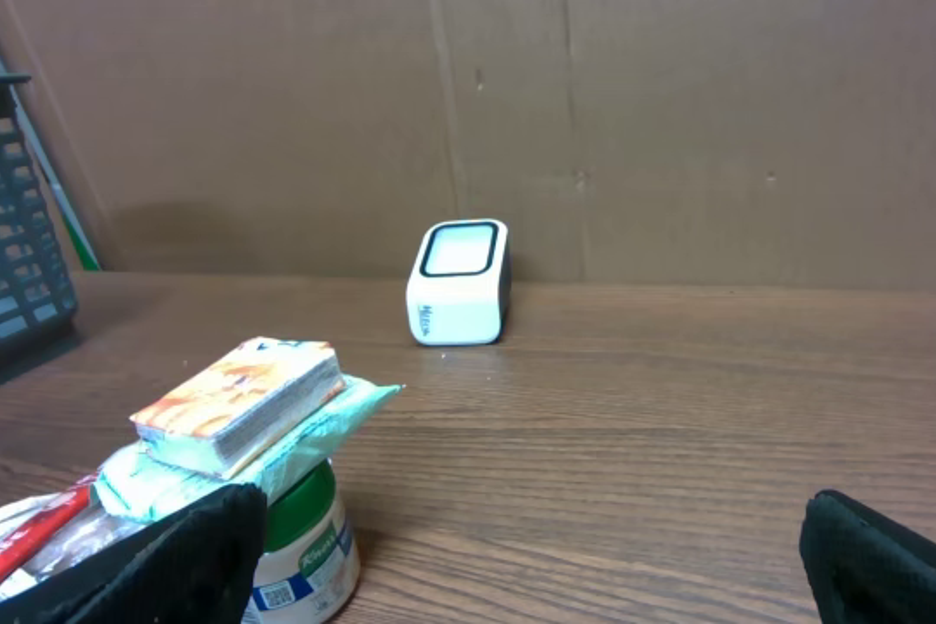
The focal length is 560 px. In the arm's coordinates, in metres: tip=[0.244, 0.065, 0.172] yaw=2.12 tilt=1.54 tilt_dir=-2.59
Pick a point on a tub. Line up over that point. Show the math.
Tub: pixel (307, 541)
Spot straight below the gripper: below the image
Offset right in the image ≈ -0.121 m
Offset up in the image ≈ 0.118 m
Image right, in the arm's axes = (cos(yaw), sin(yaw)) = (cos(2.12), sin(2.12)) = (-0.522, 0.853)
Image up, in the arm's axes = (-sin(yaw), cos(yaw)) = (-0.853, -0.522)
Move = offset right · image right + offset up · image up = -0.121 · (-0.522, 0.853) + 0.118 · (-0.853, -0.522) = (-0.037, -0.165) m
New position = tip + move = (0.244, 0.065) + (-0.037, -0.165) = (0.207, -0.100) m
Distance to move = √((-0.037)² + (-0.165)²) = 0.169 m
Lined up already (within 0.02 m)? 0.169 ≥ 0.02, so no
